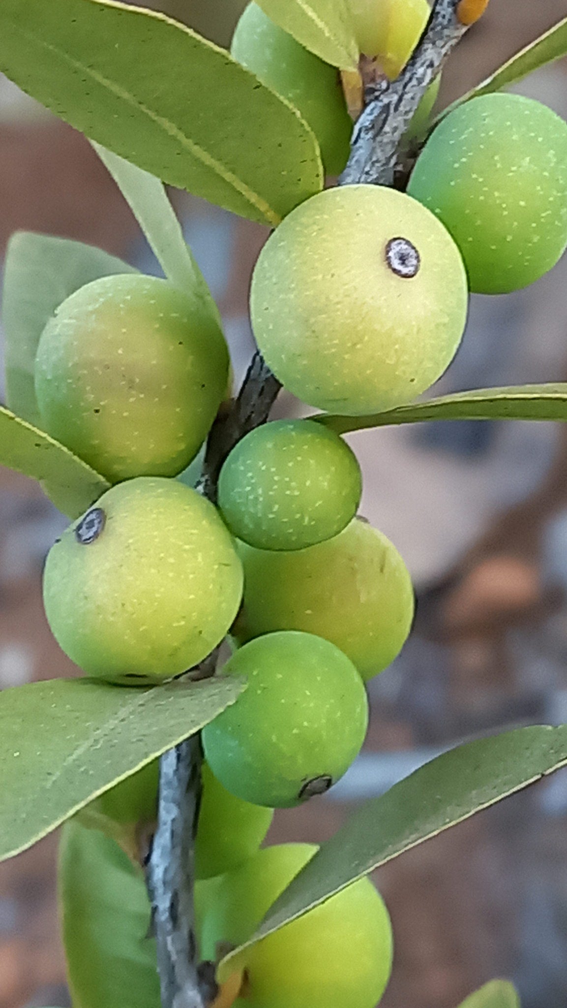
Is the separation between the green leaf seen at (159, 226) and the camera under 3.7 centimetres? Answer in JSON.
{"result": false}
does pixel (68, 324) exceed 13 centimetres in distance from the camera
Answer in JSON.
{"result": false}
Pixel (265, 188) is how far from the camera in cm? Answer in JSON.
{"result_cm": 7.1}
Which one is deeper in the image, pixel (137, 836) or the green fruit seen at (360, 299)? Answer in JSON.
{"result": "pixel (137, 836)"}
Please verify whether the lens is less than 20 centimetres from pixel (159, 626). Answer in JSON.
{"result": true}
